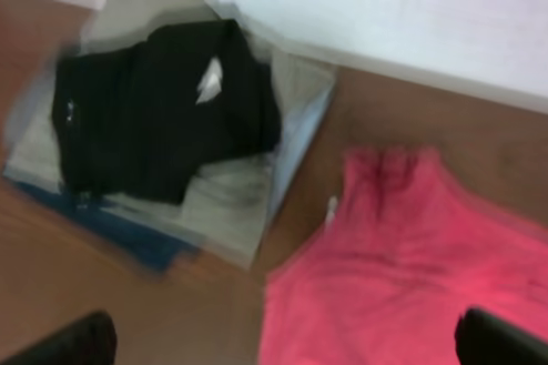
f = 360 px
> What depth would a depth sensor at the camera report for the cloth near [142, 131]?
33.6 centimeters
> Check whether the cloth near [142, 131] measures more than 30 centimeters from side to side. (yes/no)
no
